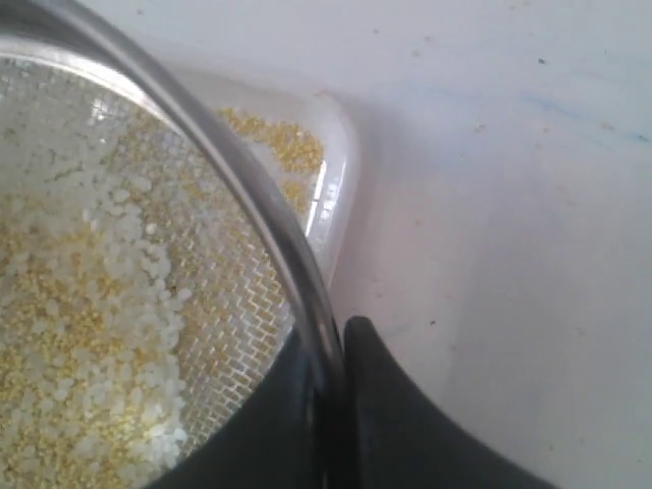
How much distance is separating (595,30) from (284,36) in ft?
0.382

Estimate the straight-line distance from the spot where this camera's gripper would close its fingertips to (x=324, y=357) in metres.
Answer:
0.026

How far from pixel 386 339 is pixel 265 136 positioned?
0.307ft

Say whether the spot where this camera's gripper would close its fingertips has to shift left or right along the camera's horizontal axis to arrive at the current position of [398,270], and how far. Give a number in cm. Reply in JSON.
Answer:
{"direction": "right", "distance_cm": 2.8}

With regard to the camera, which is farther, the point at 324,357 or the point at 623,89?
the point at 623,89

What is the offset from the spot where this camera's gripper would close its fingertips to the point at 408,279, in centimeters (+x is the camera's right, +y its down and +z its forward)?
(3.1, -1.2, 7.7)

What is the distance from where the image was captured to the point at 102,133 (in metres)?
0.149

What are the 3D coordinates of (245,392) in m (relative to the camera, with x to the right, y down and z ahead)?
(-0.024, 0.052, 0.154)

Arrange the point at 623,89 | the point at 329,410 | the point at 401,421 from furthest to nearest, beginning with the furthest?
1. the point at 623,89
2. the point at 329,410
3. the point at 401,421

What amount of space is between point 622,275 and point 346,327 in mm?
134

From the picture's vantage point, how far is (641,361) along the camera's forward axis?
19.1cm

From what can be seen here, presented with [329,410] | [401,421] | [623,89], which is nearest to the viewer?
[401,421]

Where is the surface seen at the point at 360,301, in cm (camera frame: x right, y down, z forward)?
(1.4, 3.0, 19.9)

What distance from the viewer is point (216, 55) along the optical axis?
0.200 metres

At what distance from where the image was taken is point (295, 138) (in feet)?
0.641

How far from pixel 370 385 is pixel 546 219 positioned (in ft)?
0.441

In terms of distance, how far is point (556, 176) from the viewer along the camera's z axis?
0.191 meters

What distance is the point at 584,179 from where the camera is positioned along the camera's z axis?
19.0 cm

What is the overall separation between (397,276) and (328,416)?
0.107 m

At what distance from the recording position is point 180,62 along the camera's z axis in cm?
20.1

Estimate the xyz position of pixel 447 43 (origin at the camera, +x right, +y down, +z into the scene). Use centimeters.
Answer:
(4.7, -6.9, 19.3)

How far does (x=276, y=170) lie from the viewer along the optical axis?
19.7cm

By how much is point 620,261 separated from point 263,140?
5.65 inches

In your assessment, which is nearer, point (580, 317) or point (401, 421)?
point (401, 421)

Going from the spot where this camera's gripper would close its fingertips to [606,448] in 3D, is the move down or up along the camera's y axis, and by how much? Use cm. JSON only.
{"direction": "down", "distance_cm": 5.2}

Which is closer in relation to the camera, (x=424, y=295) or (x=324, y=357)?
(x=324, y=357)

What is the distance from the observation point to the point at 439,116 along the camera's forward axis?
194 millimetres
